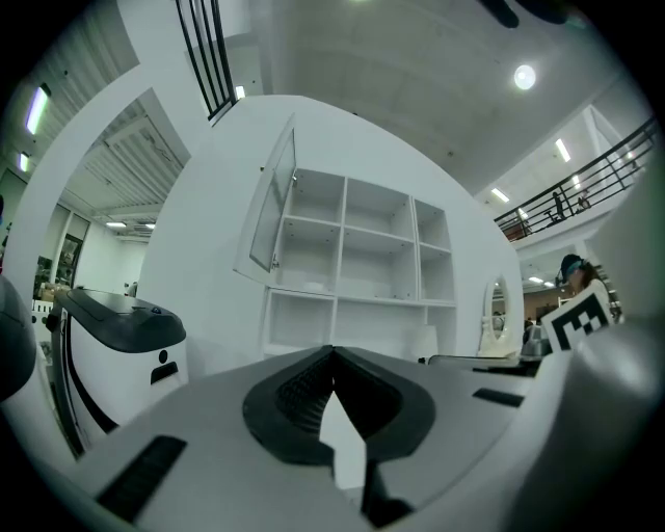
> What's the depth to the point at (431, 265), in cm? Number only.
93.1
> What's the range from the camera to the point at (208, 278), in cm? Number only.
78.9
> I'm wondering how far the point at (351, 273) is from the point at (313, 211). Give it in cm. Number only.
45.6
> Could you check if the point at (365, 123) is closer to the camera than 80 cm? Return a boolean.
False
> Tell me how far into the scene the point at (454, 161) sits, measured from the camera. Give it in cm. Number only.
275.0
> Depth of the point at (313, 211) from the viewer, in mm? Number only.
949
